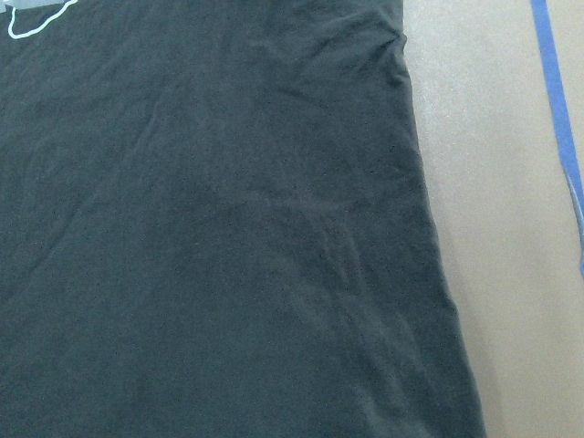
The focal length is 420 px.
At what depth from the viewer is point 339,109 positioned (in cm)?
28.2

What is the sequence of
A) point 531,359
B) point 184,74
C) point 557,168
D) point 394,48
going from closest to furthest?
point 531,359 < point 557,168 < point 394,48 < point 184,74

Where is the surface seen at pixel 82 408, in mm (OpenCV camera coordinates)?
(-125, 114, 250)

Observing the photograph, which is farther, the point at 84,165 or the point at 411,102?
the point at 84,165

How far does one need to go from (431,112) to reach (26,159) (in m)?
0.288

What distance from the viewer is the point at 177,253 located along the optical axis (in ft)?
0.884

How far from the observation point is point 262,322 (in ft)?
0.811

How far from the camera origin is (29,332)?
268mm

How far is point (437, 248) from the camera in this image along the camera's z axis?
245mm

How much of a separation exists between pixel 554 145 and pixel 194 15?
0.878 feet

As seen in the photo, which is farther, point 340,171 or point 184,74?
point 184,74

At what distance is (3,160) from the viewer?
12.21 inches

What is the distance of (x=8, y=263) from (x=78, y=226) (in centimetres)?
5.4

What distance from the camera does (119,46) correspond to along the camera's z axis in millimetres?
325

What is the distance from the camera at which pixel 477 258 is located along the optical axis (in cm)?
24.4

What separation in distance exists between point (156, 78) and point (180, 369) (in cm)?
20.5

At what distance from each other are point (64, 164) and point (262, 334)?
188 mm

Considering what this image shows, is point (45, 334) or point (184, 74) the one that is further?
point (184, 74)

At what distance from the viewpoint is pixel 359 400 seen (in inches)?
8.77

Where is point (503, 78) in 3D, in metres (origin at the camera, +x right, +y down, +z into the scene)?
(0.137, -0.091, 0.274)

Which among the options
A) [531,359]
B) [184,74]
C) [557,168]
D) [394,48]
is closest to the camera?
[531,359]

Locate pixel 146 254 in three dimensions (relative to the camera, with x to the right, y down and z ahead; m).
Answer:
(-0.095, 0.024, 0.272)

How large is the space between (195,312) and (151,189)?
90mm
